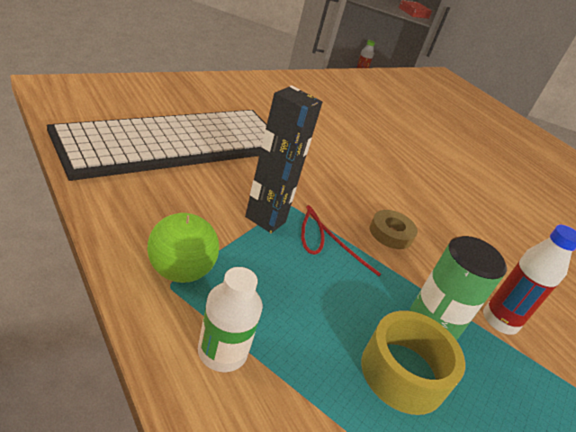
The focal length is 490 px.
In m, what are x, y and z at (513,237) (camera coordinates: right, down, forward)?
(0.372, 0.035, 0.808)

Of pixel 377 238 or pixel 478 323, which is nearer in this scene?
pixel 478 323

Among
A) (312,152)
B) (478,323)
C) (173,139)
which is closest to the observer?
(478,323)

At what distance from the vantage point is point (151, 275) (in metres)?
0.56

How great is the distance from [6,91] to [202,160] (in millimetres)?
1601

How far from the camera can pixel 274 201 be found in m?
0.64

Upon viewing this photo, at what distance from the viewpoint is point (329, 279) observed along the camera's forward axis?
0.63 meters

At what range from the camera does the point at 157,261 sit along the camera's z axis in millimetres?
525

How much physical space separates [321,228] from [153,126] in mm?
320

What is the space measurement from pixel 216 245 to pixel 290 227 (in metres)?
0.17

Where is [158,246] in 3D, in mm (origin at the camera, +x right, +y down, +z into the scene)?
(-139, 32, 521)

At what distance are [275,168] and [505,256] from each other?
401 mm

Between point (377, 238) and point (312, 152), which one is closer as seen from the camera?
point (377, 238)

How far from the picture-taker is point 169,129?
0.78 metres

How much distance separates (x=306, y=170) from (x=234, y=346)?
0.41 meters

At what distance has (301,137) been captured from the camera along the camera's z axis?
0.58 meters

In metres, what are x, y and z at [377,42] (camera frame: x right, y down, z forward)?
(0.378, -0.732, 2.060)

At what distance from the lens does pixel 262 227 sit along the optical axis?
0.67 meters

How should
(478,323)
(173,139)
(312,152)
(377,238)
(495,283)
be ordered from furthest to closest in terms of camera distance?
(312,152), (173,139), (377,238), (478,323), (495,283)

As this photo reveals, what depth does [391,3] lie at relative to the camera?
1846 mm

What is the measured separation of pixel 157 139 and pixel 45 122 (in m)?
0.17

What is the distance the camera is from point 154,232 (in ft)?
1.75
